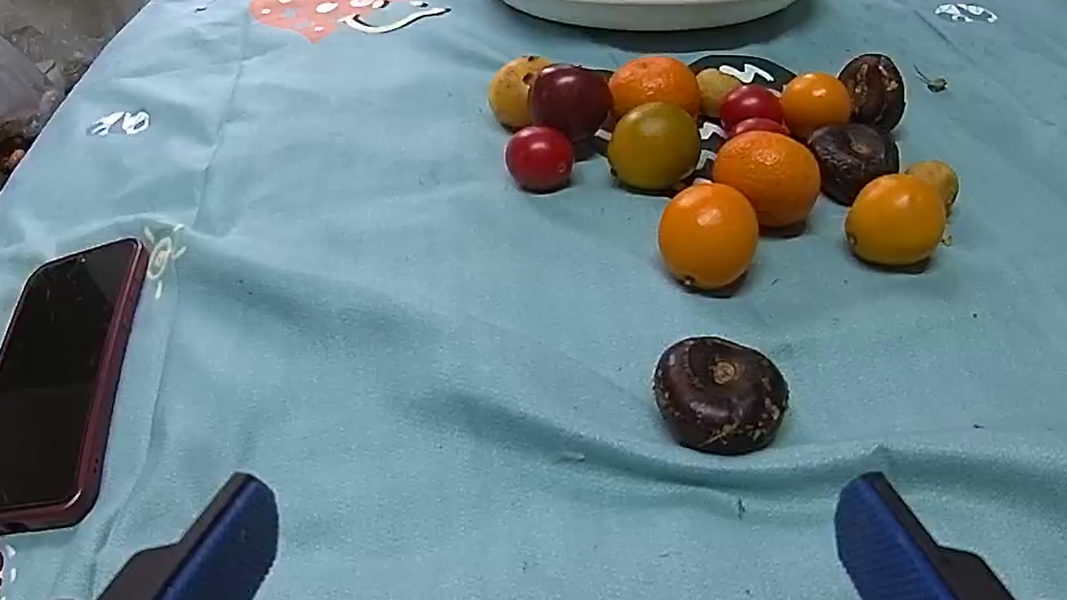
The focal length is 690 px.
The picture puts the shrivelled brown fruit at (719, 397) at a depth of 20.1 centimetres.
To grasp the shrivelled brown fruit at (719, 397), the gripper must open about 4.2 centimetres.
